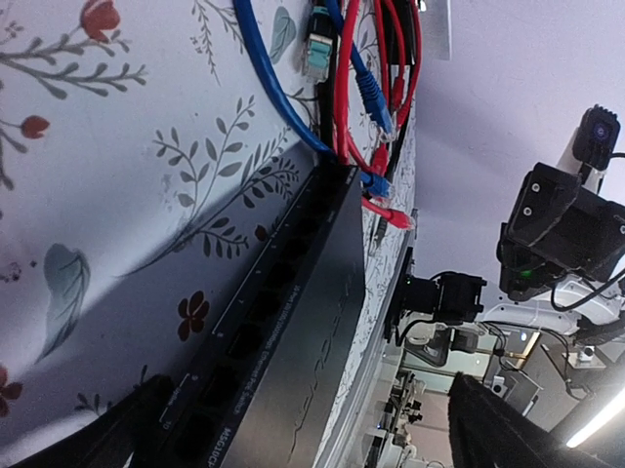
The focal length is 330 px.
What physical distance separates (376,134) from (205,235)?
0.231 metres

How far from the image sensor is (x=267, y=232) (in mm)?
145

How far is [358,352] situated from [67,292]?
1.112ft

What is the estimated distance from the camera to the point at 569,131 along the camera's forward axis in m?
0.482

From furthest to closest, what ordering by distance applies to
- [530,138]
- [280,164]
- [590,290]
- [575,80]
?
[530,138], [575,80], [590,290], [280,164]

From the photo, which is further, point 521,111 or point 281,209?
point 521,111

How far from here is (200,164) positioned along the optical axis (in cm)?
10.1

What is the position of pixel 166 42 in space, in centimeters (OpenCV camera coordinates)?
(-4.0, -5.3, 7.8)

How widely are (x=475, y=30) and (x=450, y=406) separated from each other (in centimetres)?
60.8

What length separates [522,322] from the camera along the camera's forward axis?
46.6cm

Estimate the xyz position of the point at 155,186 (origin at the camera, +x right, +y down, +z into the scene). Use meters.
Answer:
(-0.043, -0.012, 0.086)

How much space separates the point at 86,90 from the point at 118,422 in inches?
3.13

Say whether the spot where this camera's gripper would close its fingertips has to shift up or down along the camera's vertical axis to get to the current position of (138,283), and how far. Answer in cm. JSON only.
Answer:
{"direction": "up", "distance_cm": 3.7}

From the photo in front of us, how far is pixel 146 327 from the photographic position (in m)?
0.088

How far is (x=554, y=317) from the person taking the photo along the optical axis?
0.431 metres

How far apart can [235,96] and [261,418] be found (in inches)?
4.27

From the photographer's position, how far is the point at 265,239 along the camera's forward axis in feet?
0.474

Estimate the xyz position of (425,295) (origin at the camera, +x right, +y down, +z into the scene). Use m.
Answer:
(0.203, 0.117, 0.554)

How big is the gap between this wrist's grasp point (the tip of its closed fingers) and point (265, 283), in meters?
0.044

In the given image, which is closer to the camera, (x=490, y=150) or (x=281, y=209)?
(x=281, y=209)

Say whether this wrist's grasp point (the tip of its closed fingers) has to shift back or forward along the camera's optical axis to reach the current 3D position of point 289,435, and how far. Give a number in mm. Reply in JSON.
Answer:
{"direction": "forward", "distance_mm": 21}

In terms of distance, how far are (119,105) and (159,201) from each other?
0.030 meters

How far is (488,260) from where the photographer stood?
72.0cm

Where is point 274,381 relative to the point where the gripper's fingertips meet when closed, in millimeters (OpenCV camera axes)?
(-11, -4, 4)

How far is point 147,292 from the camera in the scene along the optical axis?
8.7 cm

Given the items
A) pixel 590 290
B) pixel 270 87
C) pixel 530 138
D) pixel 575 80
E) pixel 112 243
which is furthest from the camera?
pixel 530 138

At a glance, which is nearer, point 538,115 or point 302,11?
point 302,11
